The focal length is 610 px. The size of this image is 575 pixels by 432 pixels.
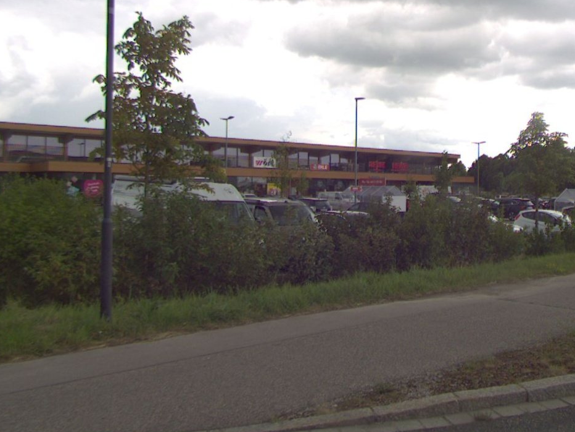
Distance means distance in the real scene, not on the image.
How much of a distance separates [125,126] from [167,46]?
1.70m

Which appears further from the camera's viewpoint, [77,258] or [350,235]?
[350,235]

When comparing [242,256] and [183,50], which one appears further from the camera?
[183,50]

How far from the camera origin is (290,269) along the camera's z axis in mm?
12817

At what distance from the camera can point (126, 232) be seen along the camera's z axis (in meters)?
10.4

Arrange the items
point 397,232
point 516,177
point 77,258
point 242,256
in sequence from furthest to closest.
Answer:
point 516,177 → point 397,232 → point 77,258 → point 242,256

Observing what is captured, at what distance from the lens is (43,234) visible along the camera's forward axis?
11.1m

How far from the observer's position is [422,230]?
44.6 feet

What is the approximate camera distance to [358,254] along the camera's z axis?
13.5 meters

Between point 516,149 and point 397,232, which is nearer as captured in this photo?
point 397,232

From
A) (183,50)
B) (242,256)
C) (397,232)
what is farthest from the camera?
(397,232)

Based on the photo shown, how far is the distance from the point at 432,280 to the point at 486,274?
50.4 inches

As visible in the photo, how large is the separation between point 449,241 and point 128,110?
778 cm

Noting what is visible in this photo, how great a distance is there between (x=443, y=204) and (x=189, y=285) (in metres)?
6.03

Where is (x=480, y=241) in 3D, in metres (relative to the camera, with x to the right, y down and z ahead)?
(4.86, 0.62, 14.92)

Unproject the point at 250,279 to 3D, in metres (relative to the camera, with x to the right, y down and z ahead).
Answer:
(-0.65, 1.13, 11.71)

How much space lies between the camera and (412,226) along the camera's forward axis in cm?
1353

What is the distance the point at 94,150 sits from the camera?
11.4 m

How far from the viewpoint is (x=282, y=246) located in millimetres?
11988

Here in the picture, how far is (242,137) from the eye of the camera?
3153 inches

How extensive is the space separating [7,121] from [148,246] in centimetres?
6213

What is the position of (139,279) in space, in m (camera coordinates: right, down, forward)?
(-2.38, 0.98, 10.53)

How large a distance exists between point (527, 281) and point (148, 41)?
822 centimetres
